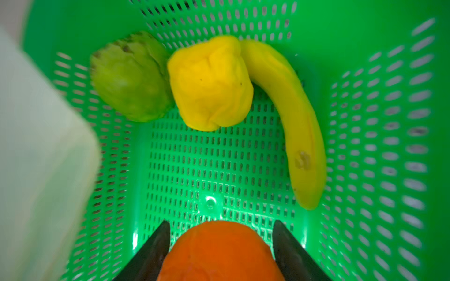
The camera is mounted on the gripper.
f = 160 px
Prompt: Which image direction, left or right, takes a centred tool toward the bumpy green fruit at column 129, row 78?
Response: left

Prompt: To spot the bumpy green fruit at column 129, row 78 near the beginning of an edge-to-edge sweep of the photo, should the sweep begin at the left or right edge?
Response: left

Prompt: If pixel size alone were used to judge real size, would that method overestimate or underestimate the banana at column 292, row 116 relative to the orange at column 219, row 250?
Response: underestimate

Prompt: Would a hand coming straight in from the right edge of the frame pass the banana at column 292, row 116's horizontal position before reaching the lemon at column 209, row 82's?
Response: yes

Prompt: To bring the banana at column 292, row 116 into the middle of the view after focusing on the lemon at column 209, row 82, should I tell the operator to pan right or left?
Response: right

